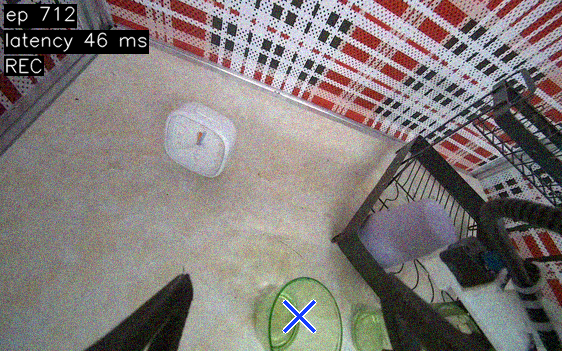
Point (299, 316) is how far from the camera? 10.8 inches
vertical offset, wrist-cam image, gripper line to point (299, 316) 7.9 inches down
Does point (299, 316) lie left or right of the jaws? Right
